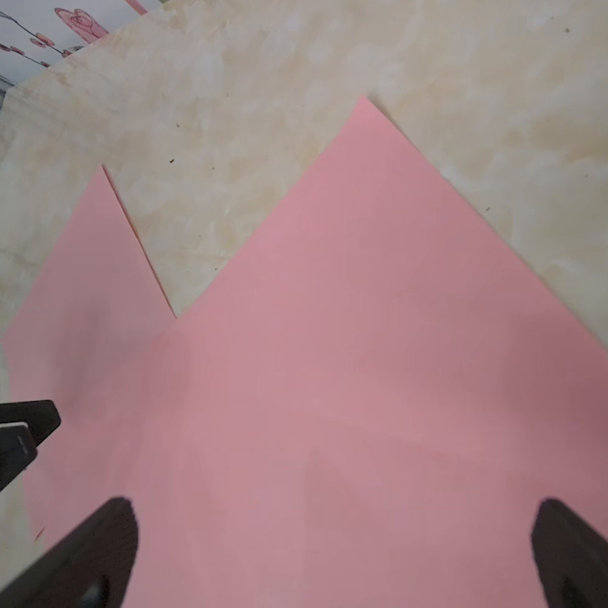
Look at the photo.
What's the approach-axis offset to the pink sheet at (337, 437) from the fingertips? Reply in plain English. 6 cm or so.
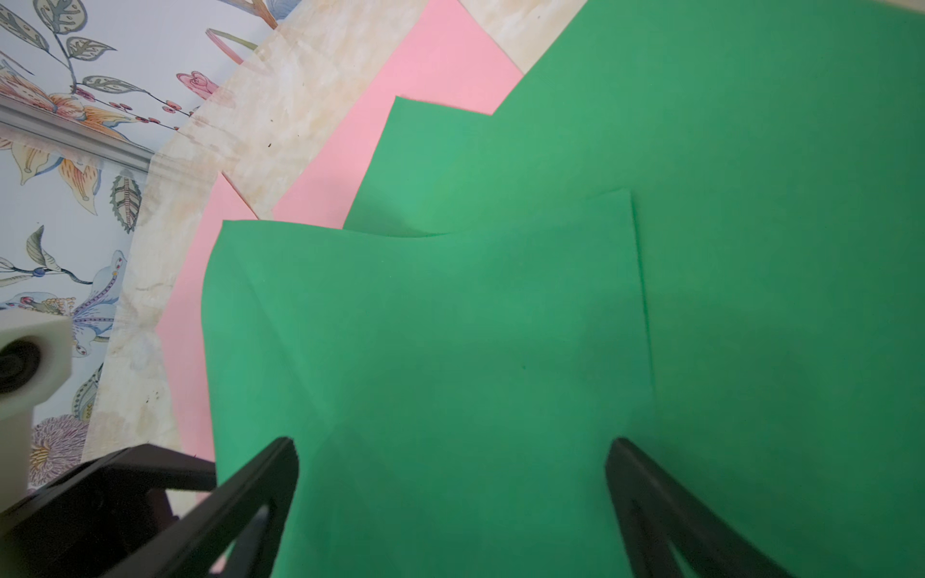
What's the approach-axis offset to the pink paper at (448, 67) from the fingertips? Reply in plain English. 14 cm or so.
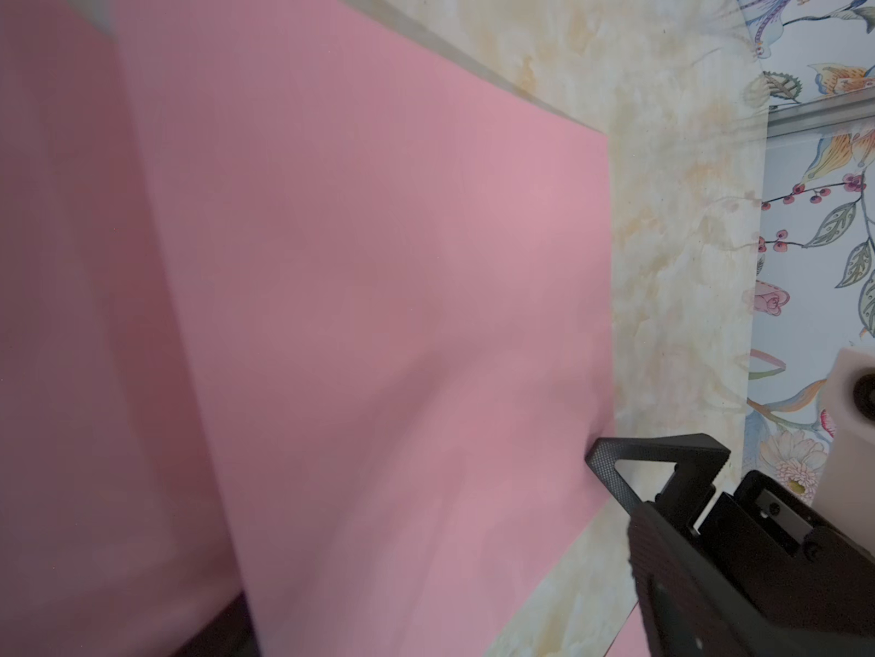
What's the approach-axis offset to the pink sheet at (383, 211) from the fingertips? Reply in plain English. 4 cm or so.
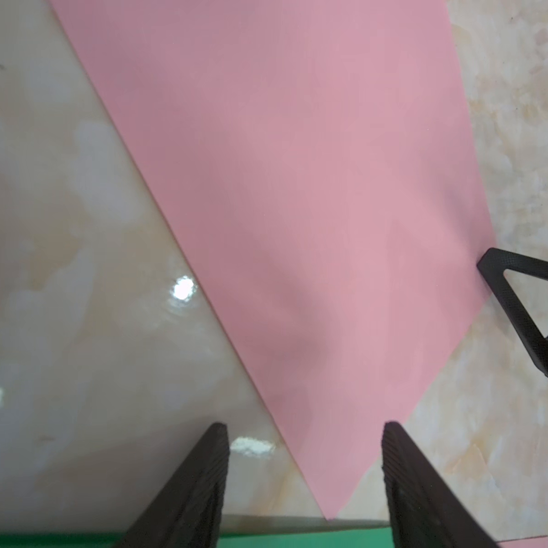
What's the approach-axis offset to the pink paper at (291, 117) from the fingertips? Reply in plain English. 6 cm or so.
